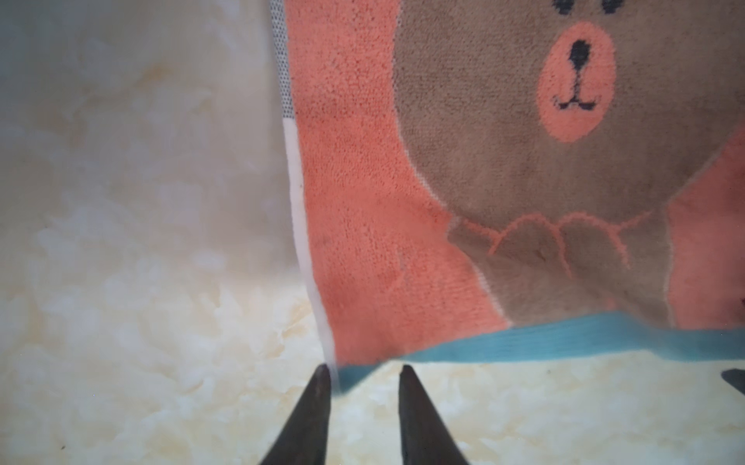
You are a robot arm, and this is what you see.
how much do we shift the wrist sideways to center the fingers on the coral bear towel at (516, 144)
Use cm.
Answer: right: 7.0 centimetres
The coral bear towel at (516, 144) — how far ahead of the fingertips along the approach axis? Use cm.
Answer: 5.9 centimetres
